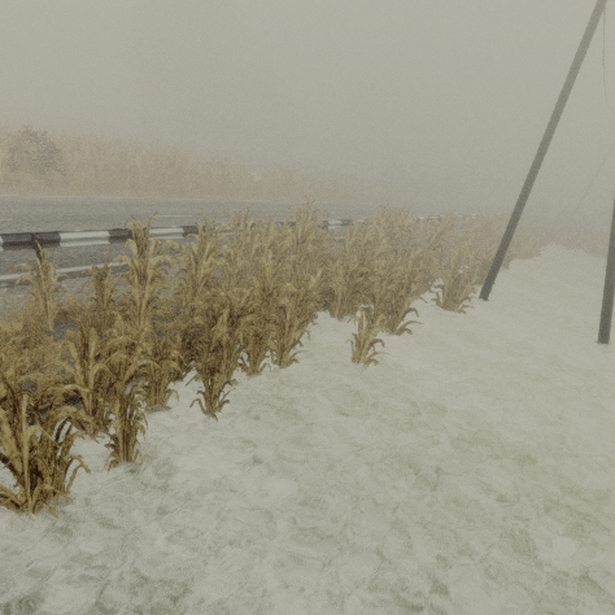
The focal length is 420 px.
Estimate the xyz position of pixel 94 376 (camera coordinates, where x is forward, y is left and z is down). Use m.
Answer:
(4.61, 2.35, 0.79)

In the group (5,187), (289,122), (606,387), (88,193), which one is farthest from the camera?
(289,122)

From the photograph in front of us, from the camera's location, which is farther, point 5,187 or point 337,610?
point 5,187

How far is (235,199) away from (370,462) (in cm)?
2049

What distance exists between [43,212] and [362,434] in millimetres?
11333

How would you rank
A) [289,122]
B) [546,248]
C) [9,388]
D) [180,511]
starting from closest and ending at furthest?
[9,388]
[180,511]
[546,248]
[289,122]

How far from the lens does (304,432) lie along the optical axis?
6.20 metres

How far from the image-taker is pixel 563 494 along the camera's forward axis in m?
5.94

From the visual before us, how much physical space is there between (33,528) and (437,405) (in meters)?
6.41

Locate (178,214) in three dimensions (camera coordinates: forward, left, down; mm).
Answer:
(15564, 4630, -3273)

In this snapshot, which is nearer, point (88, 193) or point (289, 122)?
point (88, 193)

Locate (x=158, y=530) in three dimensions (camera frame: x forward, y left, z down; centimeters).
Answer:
(423, 156, 236)

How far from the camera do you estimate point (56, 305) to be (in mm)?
6652

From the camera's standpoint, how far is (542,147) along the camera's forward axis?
1258 centimetres

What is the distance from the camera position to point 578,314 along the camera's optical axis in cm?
1703

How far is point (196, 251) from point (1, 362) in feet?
12.8

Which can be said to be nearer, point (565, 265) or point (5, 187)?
point (5, 187)

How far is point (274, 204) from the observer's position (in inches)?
914

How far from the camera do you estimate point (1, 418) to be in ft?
11.5

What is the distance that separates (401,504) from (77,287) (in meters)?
7.26
